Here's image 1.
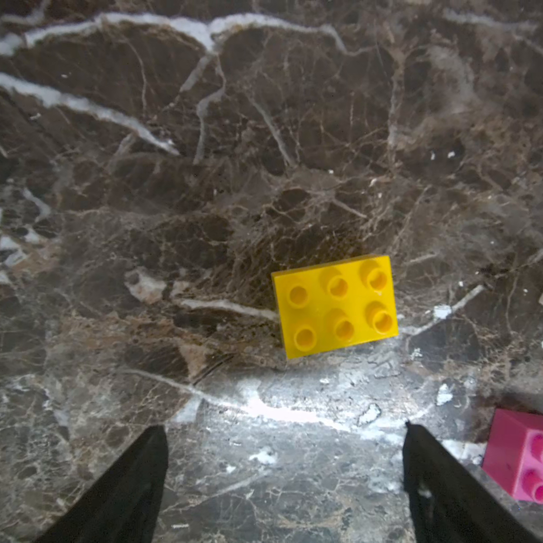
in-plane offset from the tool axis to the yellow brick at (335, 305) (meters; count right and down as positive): (+0.021, -0.022)
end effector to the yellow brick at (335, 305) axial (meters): 0.040
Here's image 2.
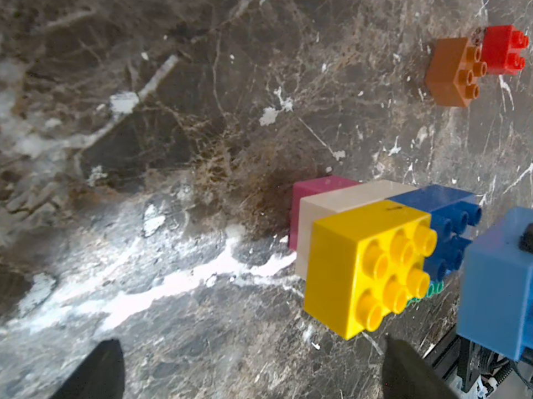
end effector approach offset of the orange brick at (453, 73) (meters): 0.168
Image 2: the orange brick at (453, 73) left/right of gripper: right
